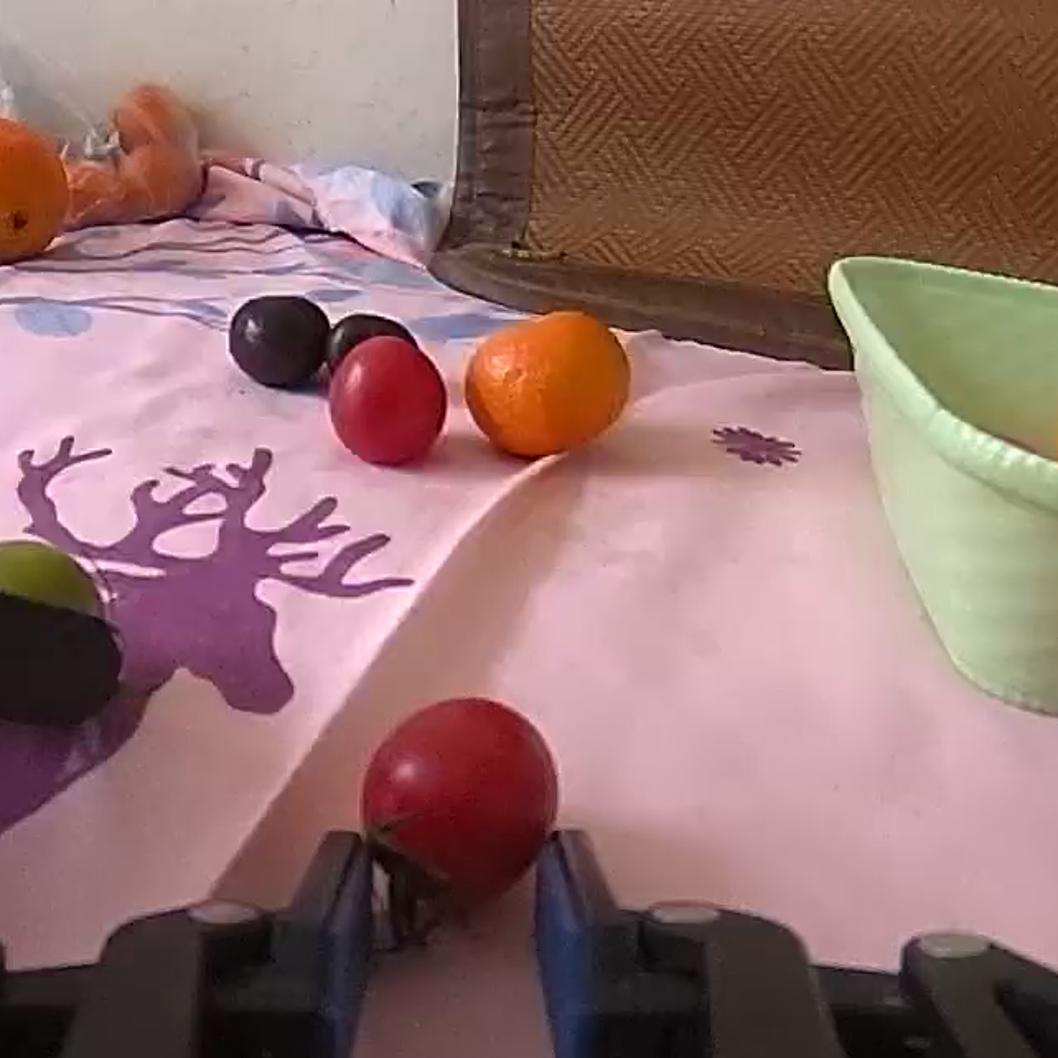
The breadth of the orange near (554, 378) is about 0.04 meters.
